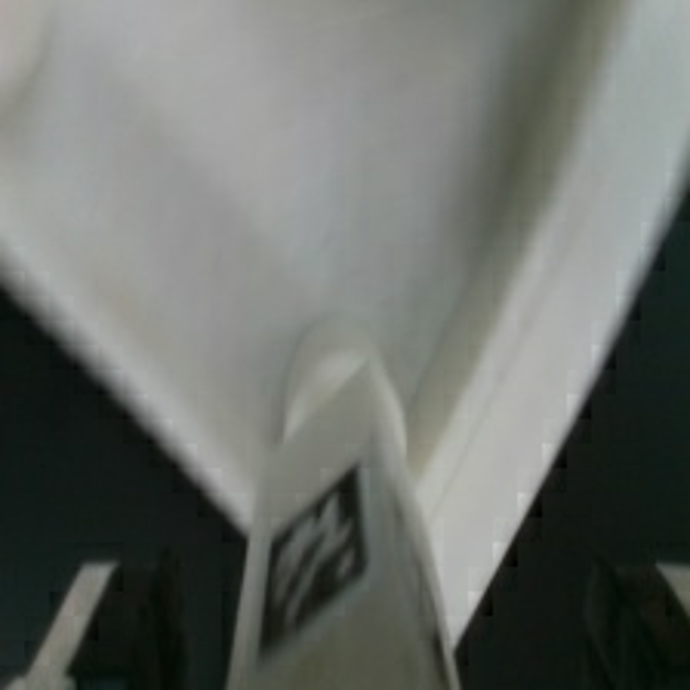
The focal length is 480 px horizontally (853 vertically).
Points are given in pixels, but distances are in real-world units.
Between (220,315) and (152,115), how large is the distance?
0.036 meters

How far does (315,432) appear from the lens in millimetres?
109

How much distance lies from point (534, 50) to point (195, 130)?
10.1 centimetres

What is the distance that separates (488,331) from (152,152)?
97 mm

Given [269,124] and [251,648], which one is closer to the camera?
[251,648]

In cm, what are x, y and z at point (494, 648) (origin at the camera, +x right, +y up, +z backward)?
(5.1, -6.2, -17.4)

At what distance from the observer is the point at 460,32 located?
5.65 inches

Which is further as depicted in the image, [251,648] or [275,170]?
[275,170]

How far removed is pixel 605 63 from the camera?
0.126 metres

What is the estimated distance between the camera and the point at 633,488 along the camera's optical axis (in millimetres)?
173

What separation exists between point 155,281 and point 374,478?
85 millimetres

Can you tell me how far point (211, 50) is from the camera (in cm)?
13.6

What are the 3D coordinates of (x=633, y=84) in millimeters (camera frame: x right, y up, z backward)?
(73, 37, -125)

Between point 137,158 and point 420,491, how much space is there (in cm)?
9.5

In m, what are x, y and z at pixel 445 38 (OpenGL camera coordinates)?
(0.028, 0.050, -0.143)

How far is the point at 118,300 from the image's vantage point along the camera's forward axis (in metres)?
0.140

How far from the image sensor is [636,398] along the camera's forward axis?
168mm

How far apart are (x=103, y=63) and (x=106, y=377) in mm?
51

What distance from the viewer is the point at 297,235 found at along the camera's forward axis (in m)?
0.145

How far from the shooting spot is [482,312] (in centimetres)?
13.7

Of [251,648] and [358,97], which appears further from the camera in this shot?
[358,97]
